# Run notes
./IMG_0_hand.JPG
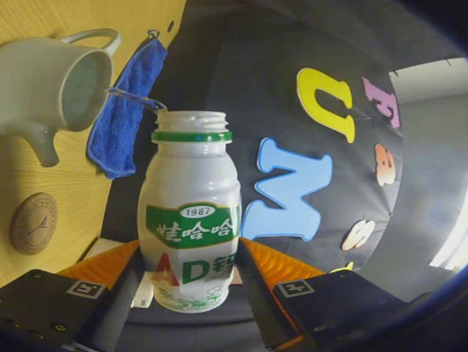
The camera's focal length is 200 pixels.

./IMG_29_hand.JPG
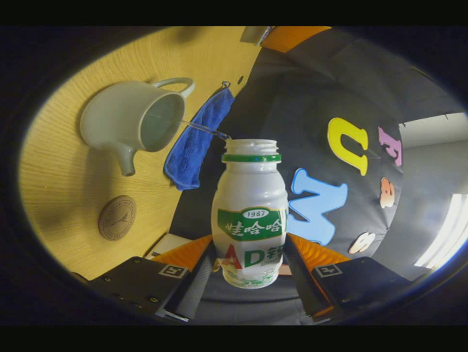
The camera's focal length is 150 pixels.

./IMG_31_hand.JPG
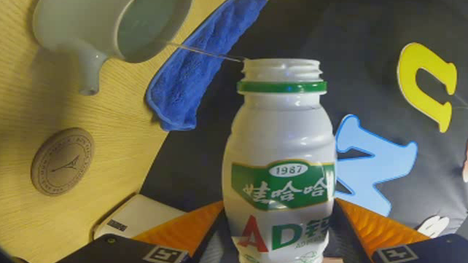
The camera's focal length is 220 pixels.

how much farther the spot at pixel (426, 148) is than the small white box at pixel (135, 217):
8.8 centimeters
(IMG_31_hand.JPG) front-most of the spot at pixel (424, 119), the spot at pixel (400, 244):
the spot at pixel (400, 244)
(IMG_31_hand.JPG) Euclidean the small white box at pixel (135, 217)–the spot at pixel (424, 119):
78.5 centimeters
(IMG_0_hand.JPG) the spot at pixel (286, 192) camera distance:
59.9 centimeters
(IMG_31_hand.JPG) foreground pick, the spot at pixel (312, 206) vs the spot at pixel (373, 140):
the spot at pixel (312, 206)
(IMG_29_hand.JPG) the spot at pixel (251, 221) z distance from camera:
9.2 centimeters
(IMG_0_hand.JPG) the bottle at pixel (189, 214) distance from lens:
9.1 centimeters
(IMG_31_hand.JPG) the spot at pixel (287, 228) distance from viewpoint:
10.0 centimeters
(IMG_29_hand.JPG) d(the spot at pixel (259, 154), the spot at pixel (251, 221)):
4.9 centimeters
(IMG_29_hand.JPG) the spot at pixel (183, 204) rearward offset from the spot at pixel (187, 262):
41.5 centimeters
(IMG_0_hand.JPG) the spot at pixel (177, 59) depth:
46.4 centimeters
